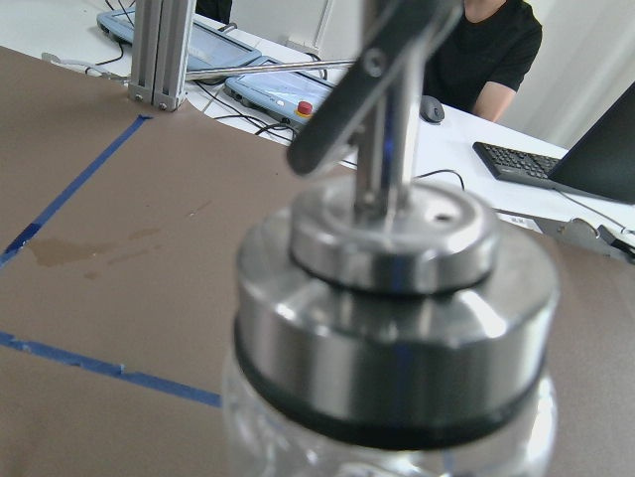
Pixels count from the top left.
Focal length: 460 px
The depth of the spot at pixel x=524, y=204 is 38.5 inches.
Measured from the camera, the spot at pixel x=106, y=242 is 16.7 inches away.
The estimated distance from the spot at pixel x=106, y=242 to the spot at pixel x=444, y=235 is 13.5 inches.
